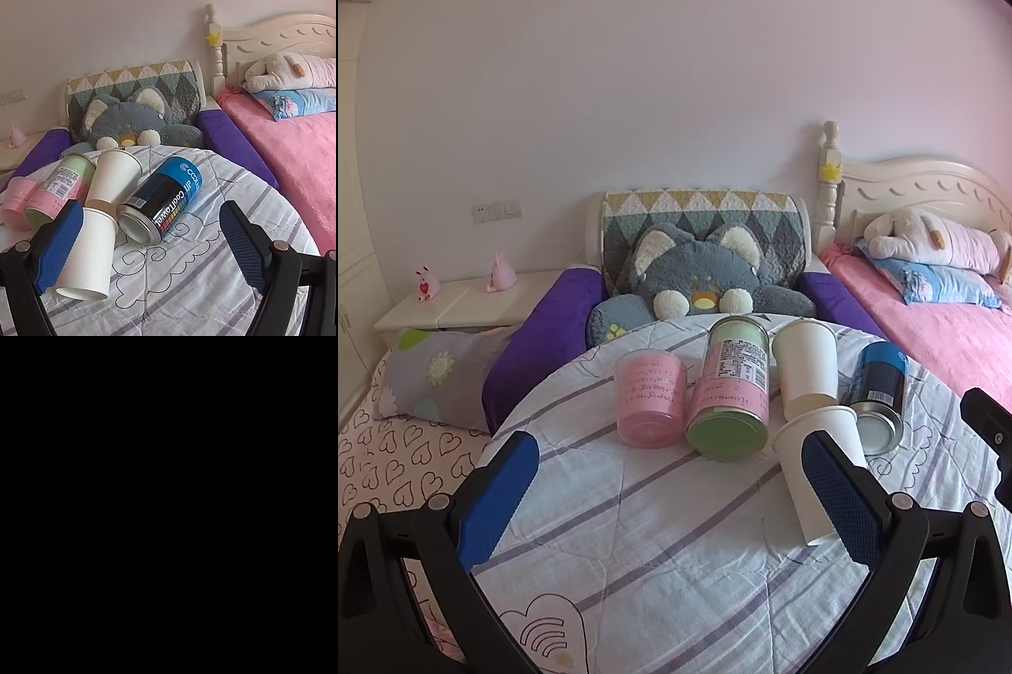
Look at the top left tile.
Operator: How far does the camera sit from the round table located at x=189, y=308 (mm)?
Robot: 160 mm, roughly.
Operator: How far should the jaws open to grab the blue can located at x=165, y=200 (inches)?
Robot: Somewhere near 2.3 in.
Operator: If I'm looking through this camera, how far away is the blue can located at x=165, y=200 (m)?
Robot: Roughly 0.232 m from the viewpoint.
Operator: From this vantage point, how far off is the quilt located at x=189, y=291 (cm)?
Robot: Its depth is about 17.7 cm.
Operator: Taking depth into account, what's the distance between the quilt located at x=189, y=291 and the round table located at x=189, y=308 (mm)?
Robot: Estimated: 20 mm.
